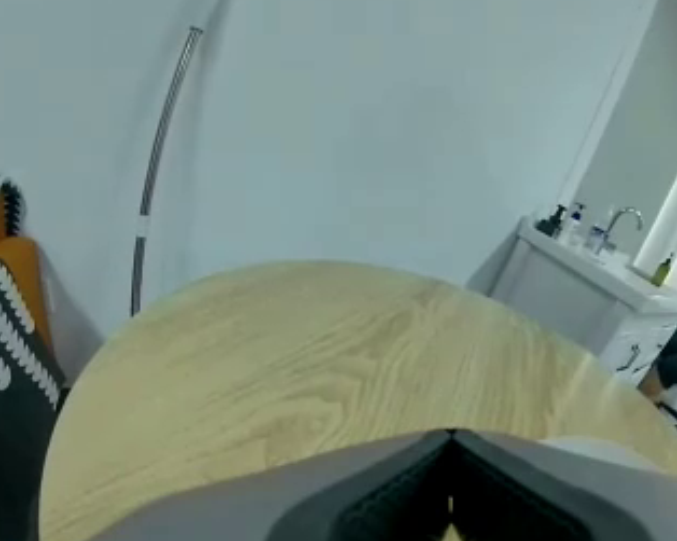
Query: Depth check: is the sink at (593, 274) in front of the table at (305, 373) from the camera's point of view? Answer in JSON.
Result: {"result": false}
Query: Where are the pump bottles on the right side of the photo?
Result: They are on top of the cabinet, next to the tap.
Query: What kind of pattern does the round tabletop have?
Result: Wood grain
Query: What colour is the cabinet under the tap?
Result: White
Query: Which one is closer to the lens, the spot at pixel (318, 26) or the spot at pixel (274, 188), in this image? Answer in JSON.
Result: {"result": "spot at pixel (318, 26)"}
